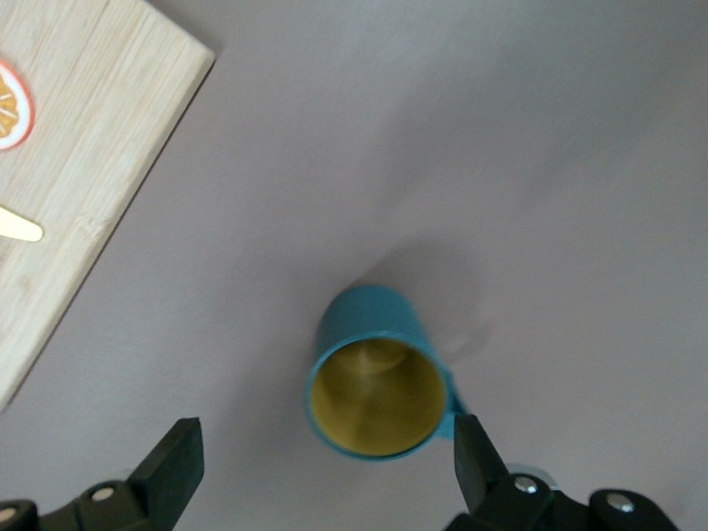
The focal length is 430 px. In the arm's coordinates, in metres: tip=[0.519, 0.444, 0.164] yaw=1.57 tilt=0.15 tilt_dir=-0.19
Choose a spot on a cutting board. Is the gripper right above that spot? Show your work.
Cutting board: at (77, 166)
Where the gripper would land: (340, 335)
Offset right in the image ≈ -0.169 m
Offset up in the image ≈ 0.094 m
Image right, in the arm's axes = (cos(yaw), sin(yaw)) = (cos(1.57), sin(1.57)) = (0.001, 1.000)
Image up, in the arm's axes = (-sin(yaw), cos(yaw)) = (-1.000, 0.001)
Move = offset right × image right + offset up × image up = -0.169 × (0.001, 1.000) + 0.094 × (-1.000, 0.001) = (-0.094, -0.169) m
Goal = tip + move = (0.519, 0.444) + (-0.094, -0.169) = (0.425, 0.275) m
Length of the move = √((-0.094)² + (-0.169)²) = 0.193 m
Lined up (within 0.02 m)? 0.193 ≥ 0.02, so no
